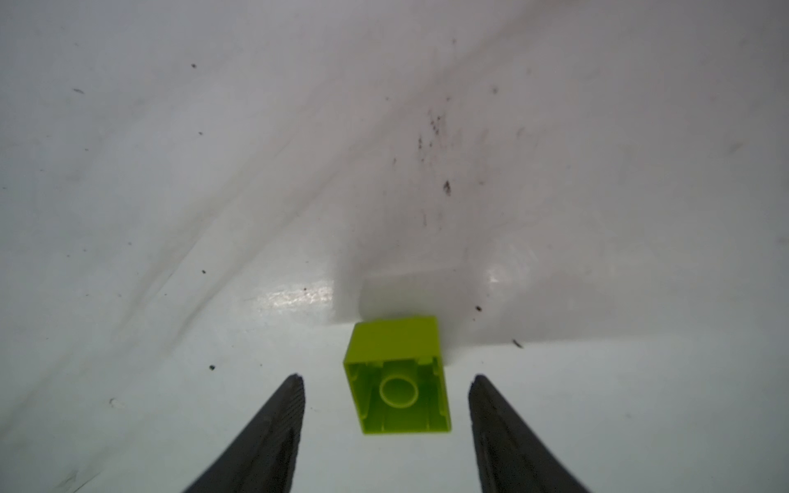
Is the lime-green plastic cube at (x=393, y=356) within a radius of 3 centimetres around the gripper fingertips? yes
